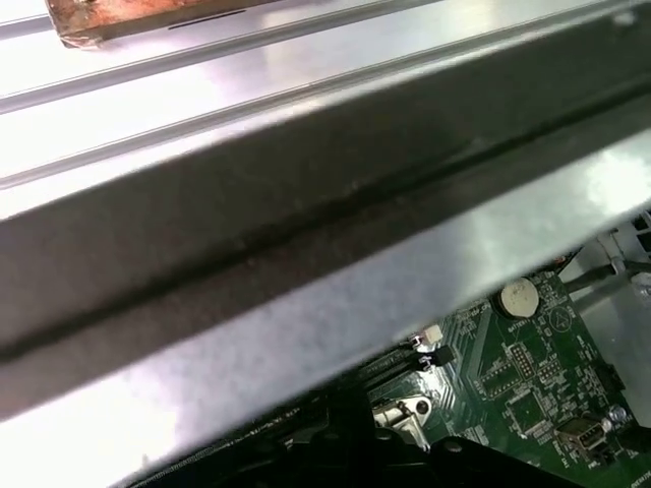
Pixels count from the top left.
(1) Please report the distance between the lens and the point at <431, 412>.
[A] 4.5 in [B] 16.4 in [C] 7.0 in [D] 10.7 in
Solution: C
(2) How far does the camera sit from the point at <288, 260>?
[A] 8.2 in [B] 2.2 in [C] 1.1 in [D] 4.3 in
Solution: C
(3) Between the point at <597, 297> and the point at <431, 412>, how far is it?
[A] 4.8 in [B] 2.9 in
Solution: A
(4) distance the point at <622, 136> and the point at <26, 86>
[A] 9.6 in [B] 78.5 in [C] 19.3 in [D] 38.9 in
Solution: A
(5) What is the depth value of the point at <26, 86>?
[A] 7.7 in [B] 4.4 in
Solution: A
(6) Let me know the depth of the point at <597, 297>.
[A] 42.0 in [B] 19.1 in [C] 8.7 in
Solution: C
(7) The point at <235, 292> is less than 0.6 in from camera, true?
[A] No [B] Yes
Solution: A
